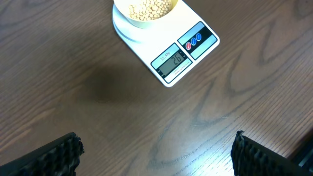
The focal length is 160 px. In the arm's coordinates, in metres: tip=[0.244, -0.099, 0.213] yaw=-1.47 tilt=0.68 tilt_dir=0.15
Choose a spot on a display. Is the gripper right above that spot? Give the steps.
Display: at (172, 60)
Spot straight below the gripper: (161, 130)
Error right in the picture ≈ 0.021 m
Error up in the picture ≈ 0.137 m
Picture right, in the arm's axes = (cos(yaw), sin(yaw)) = (cos(-1.47), sin(-1.47)) = (0.101, -0.995)
Picture up, in the arm's axes = (-sin(yaw), cos(yaw)) = (0.995, 0.101)
Move = error right · picture right + error up · picture up = 0.021 · (0.101, -0.995) + 0.137 · (0.995, 0.101) = (0.138, -0.007) m
Target = tip + move = (0.244, -0.099) + (0.138, -0.007) = (0.382, -0.106) m
Distance to move = √(0.138² + (-0.007)²) = 0.138 m
Lined up (within 0.02 m)? 0.138 ≥ 0.02, so no
